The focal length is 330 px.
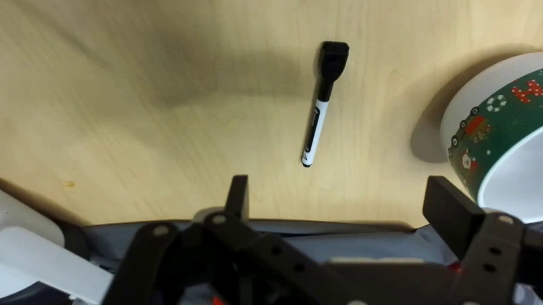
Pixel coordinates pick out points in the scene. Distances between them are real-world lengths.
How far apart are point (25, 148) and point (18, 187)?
0.053 meters

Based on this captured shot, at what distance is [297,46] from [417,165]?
0.193m

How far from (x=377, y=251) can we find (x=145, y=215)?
26.7 centimetres

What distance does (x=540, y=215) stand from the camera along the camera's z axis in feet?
0.882

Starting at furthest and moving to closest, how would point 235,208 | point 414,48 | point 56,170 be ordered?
point 56,170
point 414,48
point 235,208

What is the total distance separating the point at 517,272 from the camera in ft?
0.281

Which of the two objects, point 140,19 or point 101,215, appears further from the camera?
point 101,215

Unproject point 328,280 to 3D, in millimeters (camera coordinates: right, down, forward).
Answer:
(13, 30, 78)

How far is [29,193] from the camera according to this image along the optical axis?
1.022ft

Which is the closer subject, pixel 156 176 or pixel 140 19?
pixel 140 19

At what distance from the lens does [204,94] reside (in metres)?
0.259

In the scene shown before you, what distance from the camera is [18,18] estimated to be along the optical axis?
0.209 meters

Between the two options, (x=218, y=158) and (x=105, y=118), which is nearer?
(x=105, y=118)

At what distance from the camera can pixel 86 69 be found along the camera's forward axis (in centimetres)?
23.6

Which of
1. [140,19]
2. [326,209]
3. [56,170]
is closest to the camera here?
[140,19]

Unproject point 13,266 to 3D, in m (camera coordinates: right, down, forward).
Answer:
(-0.205, 0.091, 0.262)

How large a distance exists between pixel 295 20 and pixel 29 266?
0.284 metres

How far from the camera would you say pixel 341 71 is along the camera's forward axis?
0.248 m

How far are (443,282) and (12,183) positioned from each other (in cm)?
35.4

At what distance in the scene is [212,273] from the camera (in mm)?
117

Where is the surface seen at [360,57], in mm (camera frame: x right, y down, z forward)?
(69, -73, 251)

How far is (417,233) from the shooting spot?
40.1cm

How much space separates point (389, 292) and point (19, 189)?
1.133 feet
